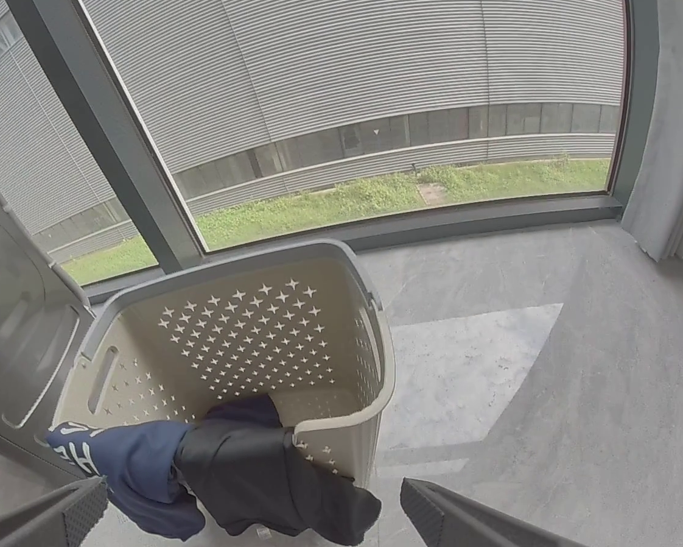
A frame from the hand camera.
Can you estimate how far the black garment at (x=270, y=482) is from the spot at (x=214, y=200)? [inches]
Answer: 32.6 in.
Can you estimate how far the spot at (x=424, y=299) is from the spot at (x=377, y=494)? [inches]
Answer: 18.2 in.
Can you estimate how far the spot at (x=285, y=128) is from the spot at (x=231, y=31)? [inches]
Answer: 10.8 in.
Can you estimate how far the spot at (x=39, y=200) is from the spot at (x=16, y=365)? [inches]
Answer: 27.6 in.
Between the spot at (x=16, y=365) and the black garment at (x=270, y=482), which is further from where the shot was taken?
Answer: The spot at (x=16, y=365).
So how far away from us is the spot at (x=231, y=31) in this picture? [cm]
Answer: 62.2 cm.
